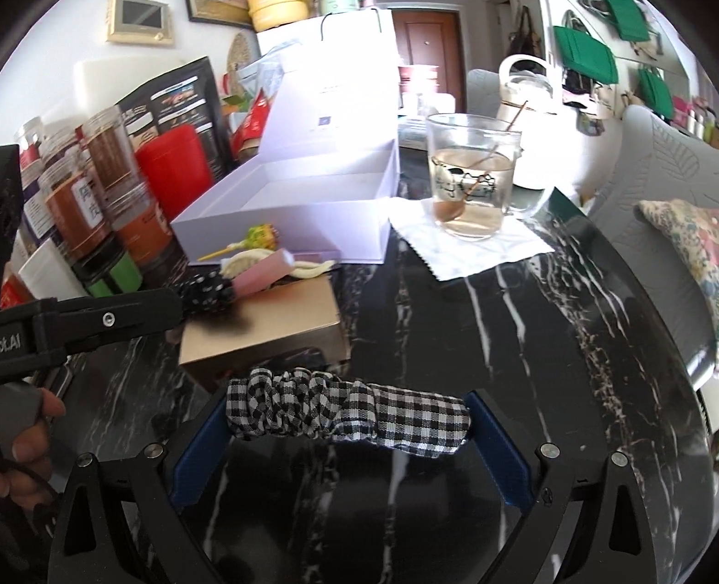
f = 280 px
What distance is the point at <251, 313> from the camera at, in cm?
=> About 15.9 cm.
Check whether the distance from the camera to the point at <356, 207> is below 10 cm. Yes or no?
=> no
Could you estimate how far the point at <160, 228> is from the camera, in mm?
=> I'd say 292 mm.
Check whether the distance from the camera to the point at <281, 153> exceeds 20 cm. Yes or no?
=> yes
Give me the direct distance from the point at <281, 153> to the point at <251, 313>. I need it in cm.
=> Somewhere around 33.5 cm.
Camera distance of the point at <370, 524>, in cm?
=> I'd say 9.9 cm.
